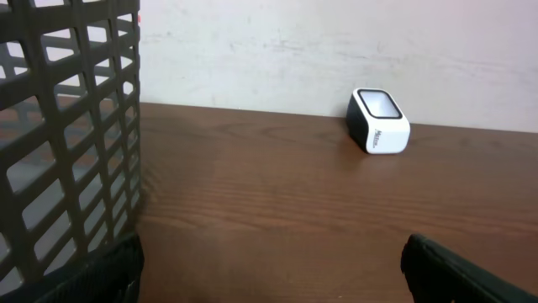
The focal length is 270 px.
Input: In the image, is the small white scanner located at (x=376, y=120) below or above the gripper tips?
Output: above
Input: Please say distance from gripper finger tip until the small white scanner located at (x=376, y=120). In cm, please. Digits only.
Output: 43.5
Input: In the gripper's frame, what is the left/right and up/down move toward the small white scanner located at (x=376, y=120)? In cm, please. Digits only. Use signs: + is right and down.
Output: 18.4, 8.9
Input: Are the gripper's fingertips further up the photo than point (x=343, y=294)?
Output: yes
